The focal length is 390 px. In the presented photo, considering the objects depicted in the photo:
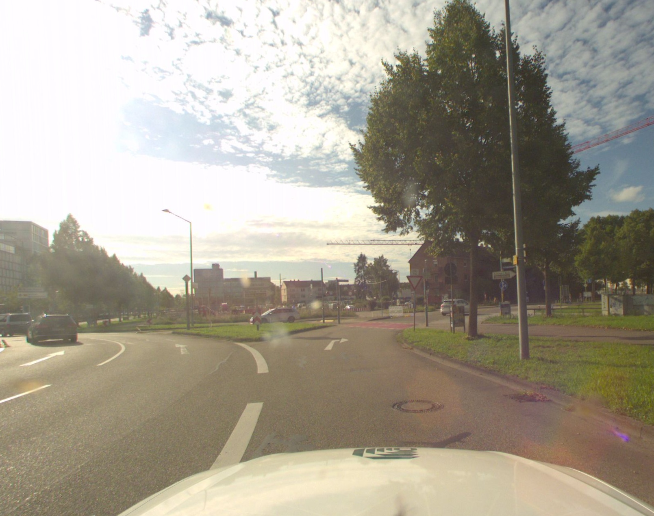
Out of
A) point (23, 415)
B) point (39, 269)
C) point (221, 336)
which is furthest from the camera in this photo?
point (39, 269)

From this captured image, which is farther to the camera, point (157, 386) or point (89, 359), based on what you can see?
point (89, 359)

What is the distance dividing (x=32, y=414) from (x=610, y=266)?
60470 mm

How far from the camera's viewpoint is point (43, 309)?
273ft

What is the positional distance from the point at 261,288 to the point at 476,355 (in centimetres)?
1588

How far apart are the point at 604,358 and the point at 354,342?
30.9ft

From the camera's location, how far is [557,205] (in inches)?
388

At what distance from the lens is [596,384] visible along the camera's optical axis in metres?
5.18

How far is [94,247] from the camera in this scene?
57.5 metres

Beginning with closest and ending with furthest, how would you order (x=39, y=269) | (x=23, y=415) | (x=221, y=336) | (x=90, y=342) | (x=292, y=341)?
(x=23, y=415) < (x=292, y=341) < (x=221, y=336) < (x=90, y=342) < (x=39, y=269)

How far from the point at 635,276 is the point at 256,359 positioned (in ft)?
252

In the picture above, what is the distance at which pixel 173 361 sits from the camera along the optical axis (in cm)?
1205

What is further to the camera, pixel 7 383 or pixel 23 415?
pixel 7 383

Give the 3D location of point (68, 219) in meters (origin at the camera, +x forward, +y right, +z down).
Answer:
(58.76, -33.91, -4.73)

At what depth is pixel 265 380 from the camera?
814cm

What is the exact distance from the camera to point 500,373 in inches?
276

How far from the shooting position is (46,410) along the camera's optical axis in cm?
647

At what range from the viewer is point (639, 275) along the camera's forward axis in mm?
63455

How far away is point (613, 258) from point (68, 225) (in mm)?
74259

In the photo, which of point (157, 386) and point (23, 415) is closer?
point (23, 415)

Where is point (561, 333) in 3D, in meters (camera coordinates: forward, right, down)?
(13.99, 9.11, 2.84)

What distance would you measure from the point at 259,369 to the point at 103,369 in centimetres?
442

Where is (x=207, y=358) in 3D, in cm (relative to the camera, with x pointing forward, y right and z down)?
(1250, -359, 309)
